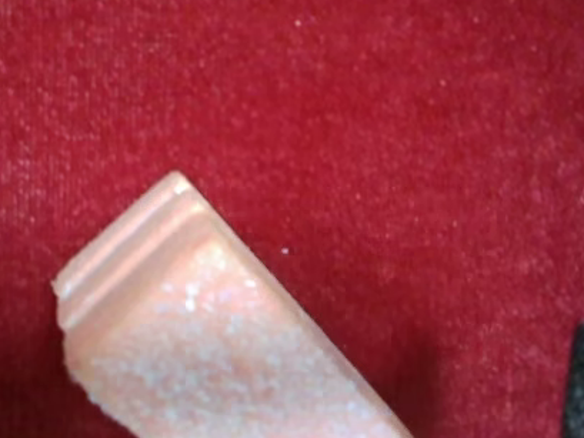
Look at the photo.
what sideways move puts the gripper in line with the block seen at 204,351 (centimeters)? -> Left 0.8 cm
How much do I need to move up or down, in my own frame, to center the gripper on the block seen at 204,351 (centimeters)? -> Up 0.9 cm
Need depth of the block seen at 204,351 from the camera. [centimeters] -> 11.3 cm
